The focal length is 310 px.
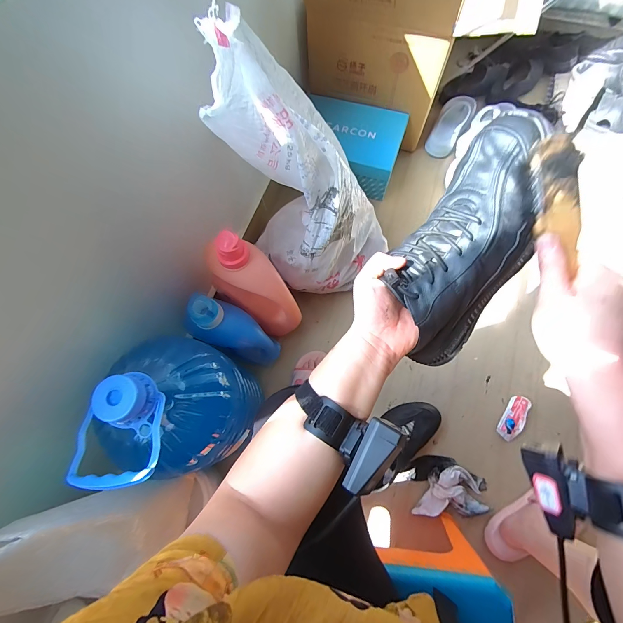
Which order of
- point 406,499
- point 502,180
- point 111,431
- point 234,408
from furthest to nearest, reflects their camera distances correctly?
point 406,499
point 234,408
point 111,431
point 502,180

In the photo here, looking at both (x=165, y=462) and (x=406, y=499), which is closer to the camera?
(x=165, y=462)

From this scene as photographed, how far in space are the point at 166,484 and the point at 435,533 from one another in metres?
0.608

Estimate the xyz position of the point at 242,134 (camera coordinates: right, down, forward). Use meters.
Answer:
(-0.097, -0.247, 0.433)

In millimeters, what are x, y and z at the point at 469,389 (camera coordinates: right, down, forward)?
(421, 208, 824)

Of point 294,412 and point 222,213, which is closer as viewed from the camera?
point 294,412

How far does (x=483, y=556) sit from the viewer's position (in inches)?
27.89

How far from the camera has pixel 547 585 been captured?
2.098 ft

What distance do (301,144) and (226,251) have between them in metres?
0.218

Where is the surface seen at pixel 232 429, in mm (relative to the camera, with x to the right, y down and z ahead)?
(-134, 201, 526)

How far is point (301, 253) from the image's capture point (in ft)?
2.273

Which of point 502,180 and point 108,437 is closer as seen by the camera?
point 502,180

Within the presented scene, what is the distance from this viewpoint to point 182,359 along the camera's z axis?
1.582ft

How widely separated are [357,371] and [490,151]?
0.796 ft

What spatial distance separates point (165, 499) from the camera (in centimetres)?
47.2

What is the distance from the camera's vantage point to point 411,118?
3.328 ft

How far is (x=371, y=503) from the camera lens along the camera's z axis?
2.427 ft

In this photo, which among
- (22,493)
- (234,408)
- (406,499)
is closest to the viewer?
(234,408)

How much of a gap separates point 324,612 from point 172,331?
2.266 feet

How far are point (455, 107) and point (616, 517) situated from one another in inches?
50.87

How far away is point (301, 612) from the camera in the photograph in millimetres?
206

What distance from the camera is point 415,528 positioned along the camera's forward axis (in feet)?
2.369

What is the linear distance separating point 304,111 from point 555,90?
1.173 metres
